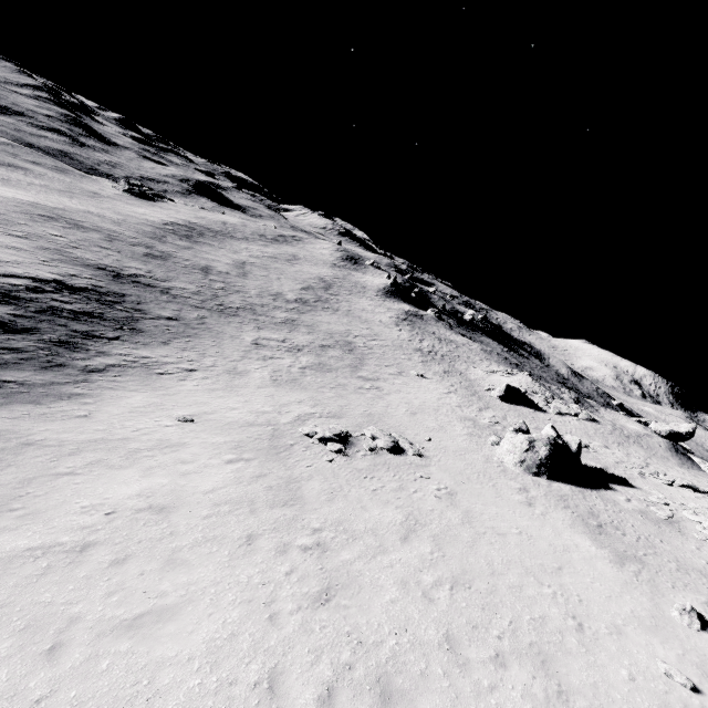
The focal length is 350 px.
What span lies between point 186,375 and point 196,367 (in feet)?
6.05

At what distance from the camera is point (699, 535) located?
16.4 metres

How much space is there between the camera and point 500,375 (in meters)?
52.6

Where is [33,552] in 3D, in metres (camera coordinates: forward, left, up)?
(8.84, 8.00, -4.96)

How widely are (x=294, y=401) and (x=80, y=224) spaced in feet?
148

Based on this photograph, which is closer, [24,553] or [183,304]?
[24,553]

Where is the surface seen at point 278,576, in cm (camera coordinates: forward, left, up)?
(959, 205, -604)

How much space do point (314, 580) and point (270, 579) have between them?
3.92 ft

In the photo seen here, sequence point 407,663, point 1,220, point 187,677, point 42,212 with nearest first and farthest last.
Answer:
point 187,677 → point 407,663 → point 1,220 → point 42,212

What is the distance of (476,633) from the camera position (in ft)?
29.2

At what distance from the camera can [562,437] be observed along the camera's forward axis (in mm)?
23797

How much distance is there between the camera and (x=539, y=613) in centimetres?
997

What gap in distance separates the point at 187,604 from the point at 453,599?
22.7ft

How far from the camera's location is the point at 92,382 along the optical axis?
18984mm

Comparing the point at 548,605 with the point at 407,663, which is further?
the point at 548,605

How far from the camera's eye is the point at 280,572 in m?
9.76

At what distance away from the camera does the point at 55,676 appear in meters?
6.44

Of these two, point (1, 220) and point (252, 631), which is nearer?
point (252, 631)

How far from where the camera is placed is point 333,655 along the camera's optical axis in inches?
303

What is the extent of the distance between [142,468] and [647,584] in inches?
723

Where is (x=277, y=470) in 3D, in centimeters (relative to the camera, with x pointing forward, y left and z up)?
(1527, 332, -503)

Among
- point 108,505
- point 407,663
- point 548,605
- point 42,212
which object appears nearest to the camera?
point 407,663

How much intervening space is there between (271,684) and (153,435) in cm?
1199
